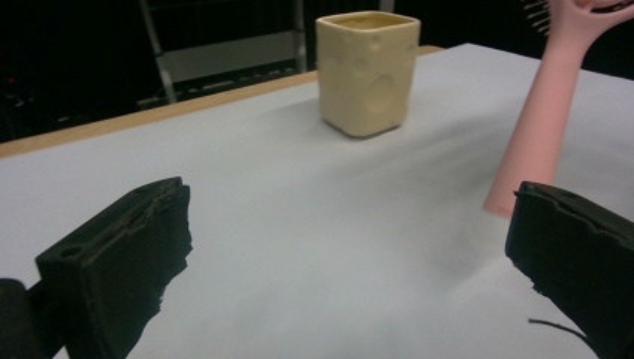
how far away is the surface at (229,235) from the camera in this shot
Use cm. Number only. 24.3
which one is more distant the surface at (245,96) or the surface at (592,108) surface at (245,96)
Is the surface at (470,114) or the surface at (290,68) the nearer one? surface at (470,114)
